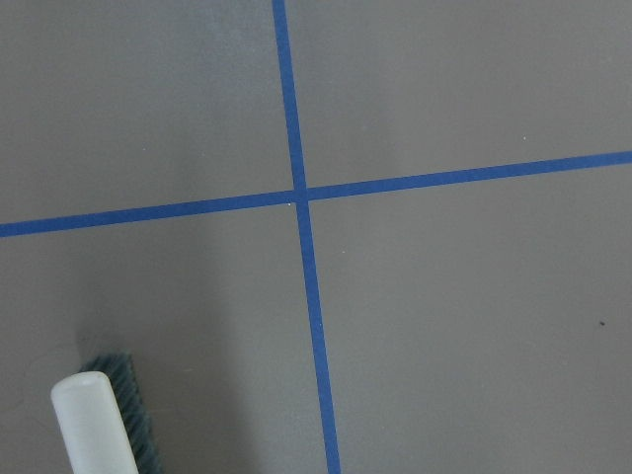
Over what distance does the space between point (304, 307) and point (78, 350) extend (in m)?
0.175

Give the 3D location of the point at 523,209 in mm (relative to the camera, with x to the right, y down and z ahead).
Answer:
(167, -21, 369)

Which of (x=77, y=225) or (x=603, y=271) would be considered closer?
(x=77, y=225)

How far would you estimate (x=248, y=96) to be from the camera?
14.06 inches

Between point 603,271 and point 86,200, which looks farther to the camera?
point 603,271

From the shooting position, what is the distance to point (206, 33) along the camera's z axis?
1.166 ft

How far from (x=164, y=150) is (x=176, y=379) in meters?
0.177

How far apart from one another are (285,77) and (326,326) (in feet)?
0.650

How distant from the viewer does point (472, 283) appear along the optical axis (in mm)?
366

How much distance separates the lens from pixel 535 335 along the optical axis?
36.8 centimetres

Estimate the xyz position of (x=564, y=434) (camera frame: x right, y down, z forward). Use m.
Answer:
(0.200, 0.162, 0.368)

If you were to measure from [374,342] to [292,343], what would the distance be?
6.5 centimetres

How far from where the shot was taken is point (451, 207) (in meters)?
0.366

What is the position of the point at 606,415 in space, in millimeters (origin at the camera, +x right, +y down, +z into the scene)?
(236, 147, 371)

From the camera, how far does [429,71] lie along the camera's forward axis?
1.201 feet

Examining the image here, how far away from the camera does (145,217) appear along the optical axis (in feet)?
1.152

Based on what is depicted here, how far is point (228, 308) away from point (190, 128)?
14.3 cm

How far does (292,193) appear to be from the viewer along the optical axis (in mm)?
358

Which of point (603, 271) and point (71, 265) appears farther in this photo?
point (603, 271)

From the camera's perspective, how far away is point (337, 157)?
36.1cm

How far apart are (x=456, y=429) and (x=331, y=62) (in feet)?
1.009
